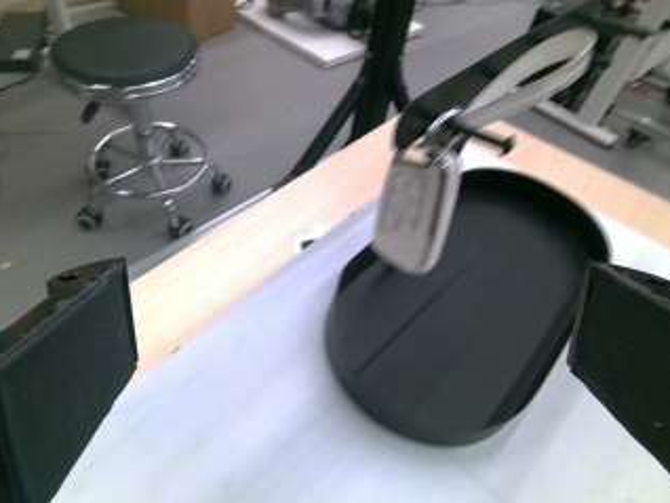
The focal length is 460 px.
### Teleop here, how wide is the white key fob at pixel 418,196 so I can set the jaws?
~3.6 cm

